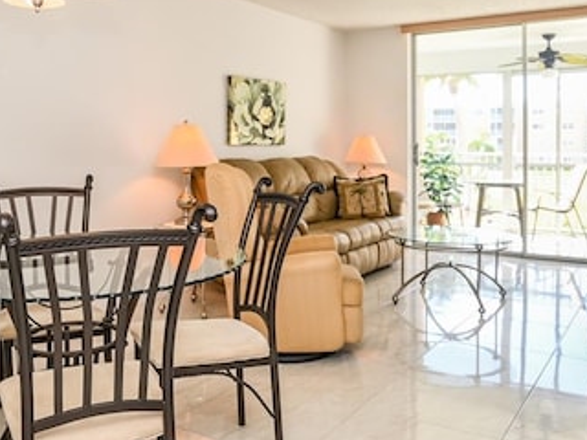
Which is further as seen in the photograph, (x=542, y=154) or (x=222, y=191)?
(x=542, y=154)

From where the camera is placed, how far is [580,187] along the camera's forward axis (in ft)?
22.5

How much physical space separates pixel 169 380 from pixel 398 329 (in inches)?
104

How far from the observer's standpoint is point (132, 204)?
4654mm

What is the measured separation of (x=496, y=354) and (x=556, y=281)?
231 centimetres

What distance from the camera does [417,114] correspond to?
7.40m

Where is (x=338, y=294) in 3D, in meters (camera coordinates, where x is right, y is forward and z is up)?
(0.23, 3.46, -0.39)

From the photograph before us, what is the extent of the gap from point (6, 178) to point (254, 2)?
2.99 meters

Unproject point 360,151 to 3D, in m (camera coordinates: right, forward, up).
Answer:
(0.69, 7.00, 0.72)

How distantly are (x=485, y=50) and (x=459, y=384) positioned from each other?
4.91 meters

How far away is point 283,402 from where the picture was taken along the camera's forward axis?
9.69 feet

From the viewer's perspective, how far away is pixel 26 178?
3.85m

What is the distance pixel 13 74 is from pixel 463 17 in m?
4.59

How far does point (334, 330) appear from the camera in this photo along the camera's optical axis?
3.50 m

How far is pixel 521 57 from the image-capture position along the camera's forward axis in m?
6.86

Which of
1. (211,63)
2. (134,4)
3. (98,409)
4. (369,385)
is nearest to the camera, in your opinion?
(98,409)

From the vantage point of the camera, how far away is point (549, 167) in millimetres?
6932

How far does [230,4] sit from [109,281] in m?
4.04

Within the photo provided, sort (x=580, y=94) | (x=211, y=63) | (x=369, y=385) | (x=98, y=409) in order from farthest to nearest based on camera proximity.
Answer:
(x=580, y=94)
(x=211, y=63)
(x=369, y=385)
(x=98, y=409)

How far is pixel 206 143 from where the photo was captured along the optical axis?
480 centimetres

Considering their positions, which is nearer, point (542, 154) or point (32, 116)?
point (32, 116)

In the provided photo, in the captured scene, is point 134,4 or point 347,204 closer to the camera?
point 134,4

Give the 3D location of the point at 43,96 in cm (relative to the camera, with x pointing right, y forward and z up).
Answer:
(-152, 393, 75)
